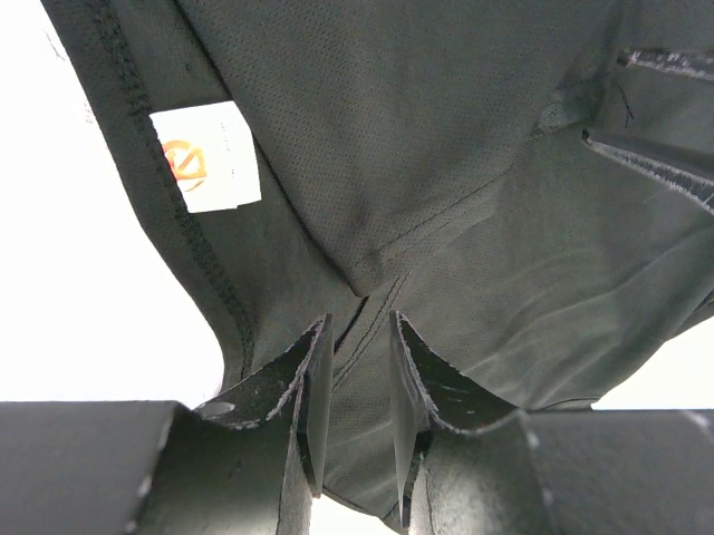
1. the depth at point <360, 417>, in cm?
About 21 centimetres from the camera.
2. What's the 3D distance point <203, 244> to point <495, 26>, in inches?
That's roughly 5 inches.
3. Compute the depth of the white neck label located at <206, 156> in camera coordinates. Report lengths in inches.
About 5 inches from the camera.
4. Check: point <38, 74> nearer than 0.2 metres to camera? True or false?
true
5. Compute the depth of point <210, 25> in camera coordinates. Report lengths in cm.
Somewhere near 11 centimetres.
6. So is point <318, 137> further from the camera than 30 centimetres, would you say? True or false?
false
